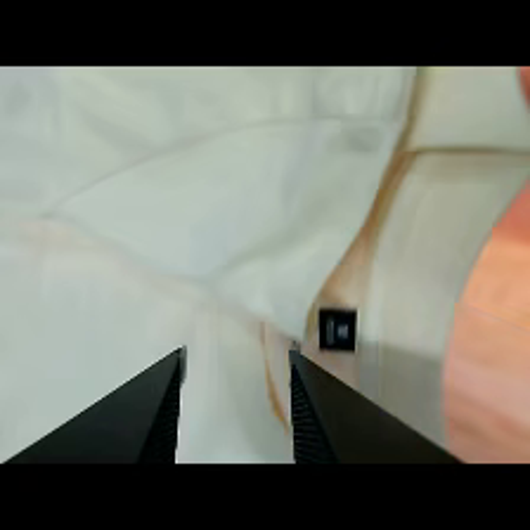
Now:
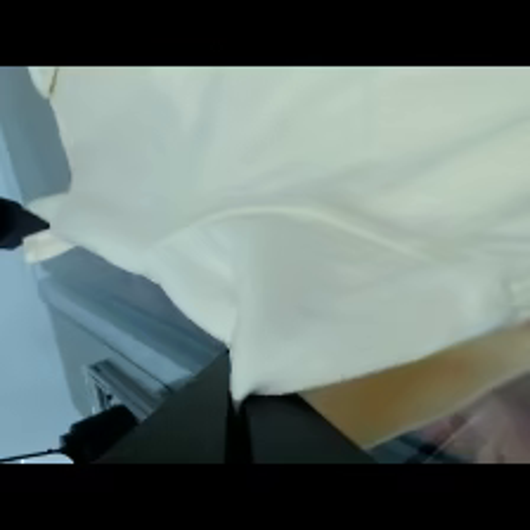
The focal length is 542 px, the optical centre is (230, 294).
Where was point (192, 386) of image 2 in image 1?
on the gripper
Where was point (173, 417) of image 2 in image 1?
on the gripper
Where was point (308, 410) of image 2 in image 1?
on the gripper
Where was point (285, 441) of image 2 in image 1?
on the gripper
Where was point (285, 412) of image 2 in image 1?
on the gripper
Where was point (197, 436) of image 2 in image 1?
on the gripper
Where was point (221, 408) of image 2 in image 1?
on the gripper
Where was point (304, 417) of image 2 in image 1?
on the gripper
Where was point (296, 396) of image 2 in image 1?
on the gripper
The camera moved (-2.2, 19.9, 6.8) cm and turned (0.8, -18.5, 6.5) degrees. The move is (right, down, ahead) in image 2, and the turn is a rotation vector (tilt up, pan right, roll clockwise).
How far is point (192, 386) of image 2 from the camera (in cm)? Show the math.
Same point in image 1: it moves with the camera, so can't triangulate
Estimated depth ≈ 13.4 cm
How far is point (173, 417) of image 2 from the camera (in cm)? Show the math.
Same point in image 1: it moves with the camera, so can't triangulate
Estimated depth ≈ 11.7 cm
